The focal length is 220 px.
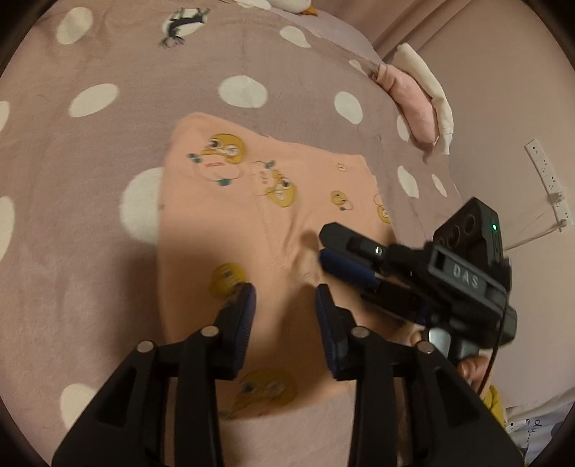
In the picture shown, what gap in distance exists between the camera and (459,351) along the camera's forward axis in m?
0.113

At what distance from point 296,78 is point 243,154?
21.1 cm

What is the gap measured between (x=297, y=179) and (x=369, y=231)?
9.1 centimetres

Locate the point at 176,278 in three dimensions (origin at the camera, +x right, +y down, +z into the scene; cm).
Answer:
(-7.0, 2.7, 12.6)

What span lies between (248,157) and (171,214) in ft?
0.282

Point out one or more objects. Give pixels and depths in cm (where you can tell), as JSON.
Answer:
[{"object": "pink pillow", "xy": [413, 104], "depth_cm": 37.5}, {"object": "wall power strip", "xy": [546, 180]}, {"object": "mauve bedspread", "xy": [108, 151], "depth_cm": 14.1}, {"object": "white cloth", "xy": [431, 90], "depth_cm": 34.4}]

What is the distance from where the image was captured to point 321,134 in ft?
0.936

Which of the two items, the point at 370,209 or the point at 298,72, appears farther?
the point at 298,72

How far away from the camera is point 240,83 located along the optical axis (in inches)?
9.60

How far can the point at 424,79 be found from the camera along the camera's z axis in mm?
339

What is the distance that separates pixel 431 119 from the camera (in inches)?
15.15

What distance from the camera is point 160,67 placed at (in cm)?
18.8

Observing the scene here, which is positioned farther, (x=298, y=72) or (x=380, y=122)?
(x=380, y=122)

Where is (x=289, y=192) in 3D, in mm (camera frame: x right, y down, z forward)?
(1, -38, 192)

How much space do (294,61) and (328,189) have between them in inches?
9.77

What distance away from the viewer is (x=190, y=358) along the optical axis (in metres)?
0.062

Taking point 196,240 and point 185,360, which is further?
point 196,240

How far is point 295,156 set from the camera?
215 millimetres
